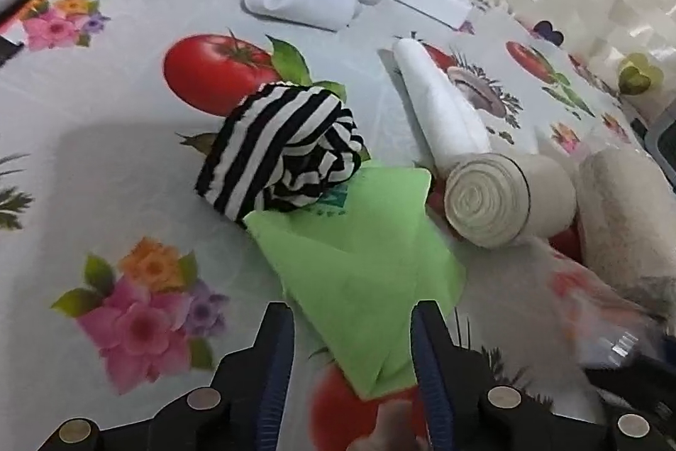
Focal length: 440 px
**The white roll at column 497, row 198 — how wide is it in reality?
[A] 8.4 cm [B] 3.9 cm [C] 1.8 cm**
B

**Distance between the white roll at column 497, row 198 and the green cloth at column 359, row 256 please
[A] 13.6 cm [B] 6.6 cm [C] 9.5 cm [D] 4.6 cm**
B

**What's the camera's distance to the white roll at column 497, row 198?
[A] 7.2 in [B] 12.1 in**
A

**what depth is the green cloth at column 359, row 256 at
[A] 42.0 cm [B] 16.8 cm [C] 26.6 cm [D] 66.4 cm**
B

